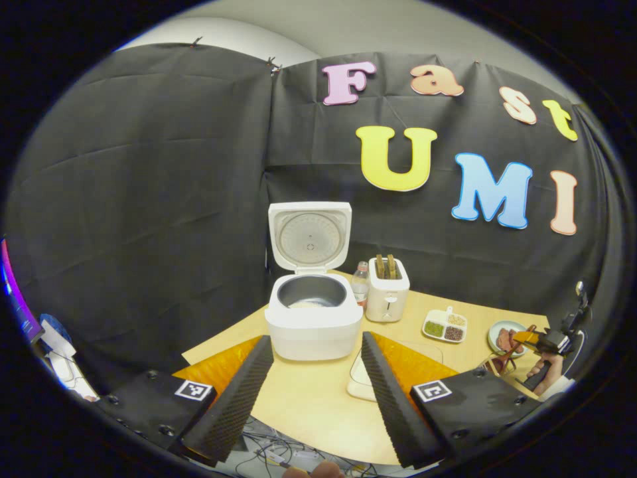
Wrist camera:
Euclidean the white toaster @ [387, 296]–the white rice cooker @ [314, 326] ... 11 in
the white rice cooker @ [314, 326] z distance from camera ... 19 in
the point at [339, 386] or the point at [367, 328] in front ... The point at [339, 386]
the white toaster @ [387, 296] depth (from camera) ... 25 in
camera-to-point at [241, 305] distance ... 44 in
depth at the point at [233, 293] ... 42 in
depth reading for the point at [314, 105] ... 37 in
